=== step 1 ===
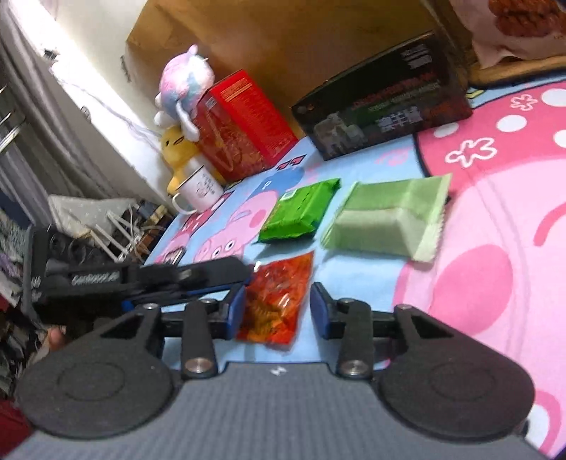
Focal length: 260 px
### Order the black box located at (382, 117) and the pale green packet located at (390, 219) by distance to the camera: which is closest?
The pale green packet

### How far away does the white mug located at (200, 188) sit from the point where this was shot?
About 0.585 m

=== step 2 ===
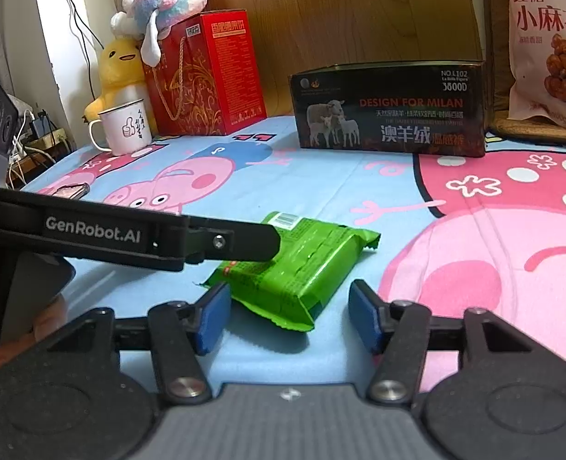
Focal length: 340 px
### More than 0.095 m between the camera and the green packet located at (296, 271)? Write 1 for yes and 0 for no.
1

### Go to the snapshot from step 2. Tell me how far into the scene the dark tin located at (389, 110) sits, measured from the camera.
About 0.302 m

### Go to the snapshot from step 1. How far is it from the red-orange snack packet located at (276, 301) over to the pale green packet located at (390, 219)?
About 0.091 m

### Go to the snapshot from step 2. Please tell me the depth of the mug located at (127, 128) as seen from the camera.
About 0.540 m

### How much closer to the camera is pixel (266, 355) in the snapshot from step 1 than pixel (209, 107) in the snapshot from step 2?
0.358 m

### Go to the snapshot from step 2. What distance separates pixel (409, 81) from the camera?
About 0.276 m

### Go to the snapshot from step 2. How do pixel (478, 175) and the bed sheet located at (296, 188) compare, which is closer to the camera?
Pixel (478, 175)

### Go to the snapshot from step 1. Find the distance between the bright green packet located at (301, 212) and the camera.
About 0.225 m

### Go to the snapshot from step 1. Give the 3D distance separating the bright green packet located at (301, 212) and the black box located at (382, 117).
About 0.136 m

